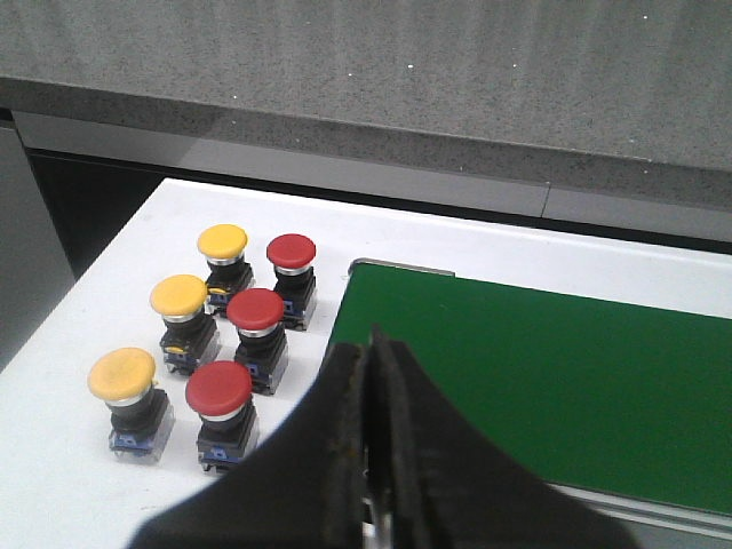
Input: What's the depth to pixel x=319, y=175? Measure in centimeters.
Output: It's about 60.4 centimeters away.
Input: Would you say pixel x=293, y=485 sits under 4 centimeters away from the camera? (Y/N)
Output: N
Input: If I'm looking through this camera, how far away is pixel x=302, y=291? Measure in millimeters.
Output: Depth: 448 millimeters.
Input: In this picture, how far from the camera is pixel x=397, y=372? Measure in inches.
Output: I'd say 4.0 inches.
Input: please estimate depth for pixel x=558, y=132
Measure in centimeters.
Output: Its depth is about 54.2 centimeters.
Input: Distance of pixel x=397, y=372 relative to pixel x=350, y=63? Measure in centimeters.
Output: About 59.8 centimeters.
